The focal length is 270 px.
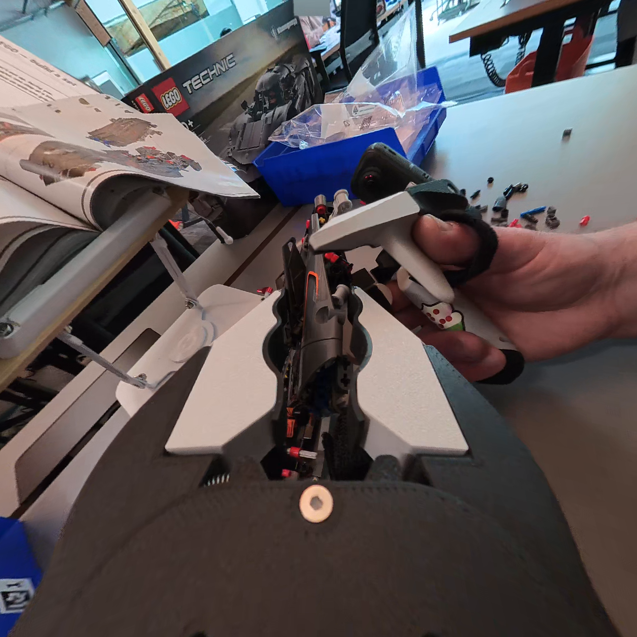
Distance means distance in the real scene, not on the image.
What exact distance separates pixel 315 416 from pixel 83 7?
668.1cm

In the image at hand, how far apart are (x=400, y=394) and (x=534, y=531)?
0.117 feet

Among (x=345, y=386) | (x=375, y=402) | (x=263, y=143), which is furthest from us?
(x=263, y=143)

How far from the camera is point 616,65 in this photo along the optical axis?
123.5 cm

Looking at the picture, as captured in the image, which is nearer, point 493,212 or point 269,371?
point 269,371

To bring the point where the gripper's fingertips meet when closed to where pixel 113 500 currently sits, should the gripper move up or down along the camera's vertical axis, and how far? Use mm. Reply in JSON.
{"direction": "down", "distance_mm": 52}

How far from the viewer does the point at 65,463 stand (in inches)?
14.00

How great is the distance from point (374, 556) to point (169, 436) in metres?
0.051

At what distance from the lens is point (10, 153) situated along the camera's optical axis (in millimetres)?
227

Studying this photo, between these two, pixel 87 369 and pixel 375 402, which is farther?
pixel 87 369

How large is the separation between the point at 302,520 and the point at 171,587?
0.069 ft

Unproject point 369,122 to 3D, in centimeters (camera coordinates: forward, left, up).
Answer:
(36.7, -7.0, 27.0)

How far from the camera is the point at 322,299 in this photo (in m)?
0.120

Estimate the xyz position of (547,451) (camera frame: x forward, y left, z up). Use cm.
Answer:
(17.6, -15.1, -8.8)

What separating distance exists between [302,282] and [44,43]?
24.867 ft

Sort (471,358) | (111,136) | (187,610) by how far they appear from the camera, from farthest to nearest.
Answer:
1. (111,136)
2. (471,358)
3. (187,610)

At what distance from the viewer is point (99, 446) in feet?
1.120

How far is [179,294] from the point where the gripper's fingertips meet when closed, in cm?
45.0

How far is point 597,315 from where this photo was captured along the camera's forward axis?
0.530ft

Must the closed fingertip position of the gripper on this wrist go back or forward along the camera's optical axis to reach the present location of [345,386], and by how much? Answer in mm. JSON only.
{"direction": "back", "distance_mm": 41}

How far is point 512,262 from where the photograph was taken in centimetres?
14.7

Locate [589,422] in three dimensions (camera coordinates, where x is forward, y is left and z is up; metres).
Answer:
(0.177, -0.180, -0.069)

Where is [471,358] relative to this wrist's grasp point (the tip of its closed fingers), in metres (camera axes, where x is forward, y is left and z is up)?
(0.008, -0.091, -0.039)

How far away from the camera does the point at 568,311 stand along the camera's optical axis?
0.164 metres

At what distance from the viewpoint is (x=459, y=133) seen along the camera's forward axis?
1.574 feet

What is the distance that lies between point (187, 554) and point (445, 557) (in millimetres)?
42

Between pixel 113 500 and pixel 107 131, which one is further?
pixel 107 131
